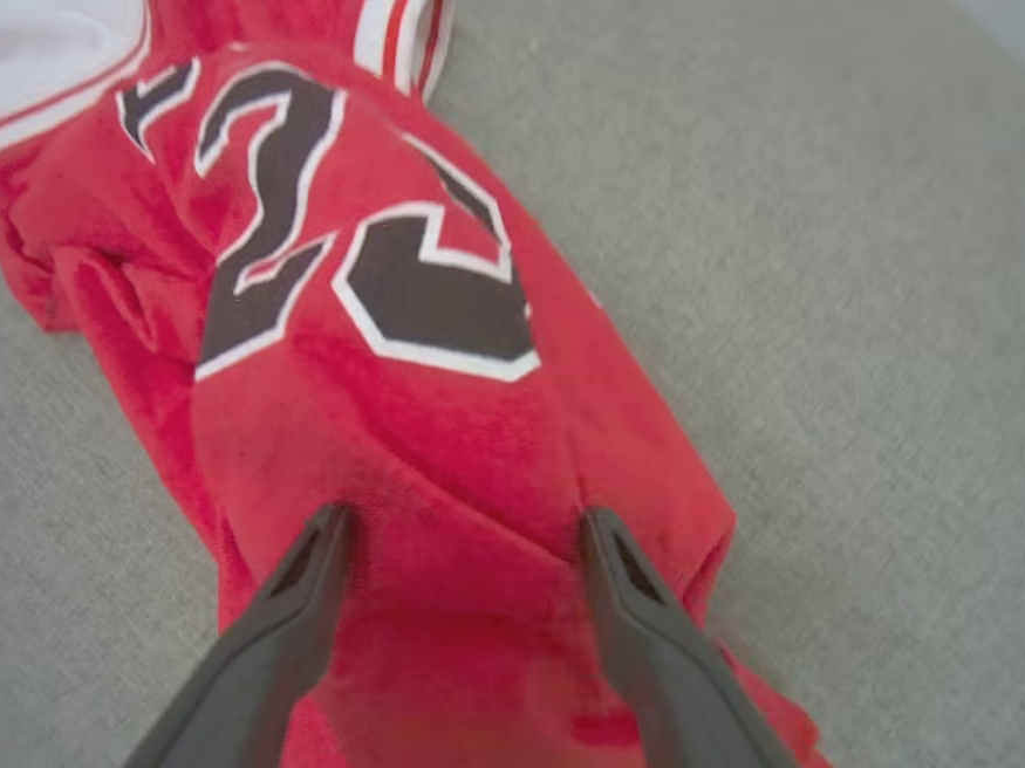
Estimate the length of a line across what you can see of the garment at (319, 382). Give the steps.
Real span: about 12.3 cm
Endpoints: (160, 470), (557, 253)
Span in the image = sqrt((557 - 160)^2 + (470 - 253)^2) = 452 px
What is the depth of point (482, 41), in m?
0.199
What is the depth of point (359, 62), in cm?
15.1
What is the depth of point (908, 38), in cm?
22.8
